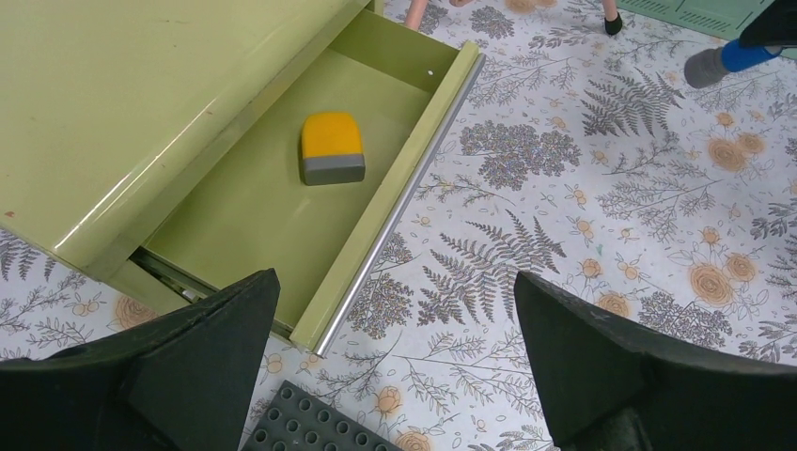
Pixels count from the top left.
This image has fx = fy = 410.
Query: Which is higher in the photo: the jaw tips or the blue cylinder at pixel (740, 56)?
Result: The blue cylinder at pixel (740, 56) is higher in the photo.
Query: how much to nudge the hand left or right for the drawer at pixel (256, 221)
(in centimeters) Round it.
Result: 10 cm left, approximately.
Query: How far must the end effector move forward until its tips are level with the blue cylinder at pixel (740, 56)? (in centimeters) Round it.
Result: 25 cm from the fingertips.
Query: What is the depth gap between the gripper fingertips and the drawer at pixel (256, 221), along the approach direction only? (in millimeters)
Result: Around 102 mm to go.
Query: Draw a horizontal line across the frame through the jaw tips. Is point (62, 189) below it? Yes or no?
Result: No.
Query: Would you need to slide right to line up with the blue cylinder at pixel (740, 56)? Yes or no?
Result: Yes
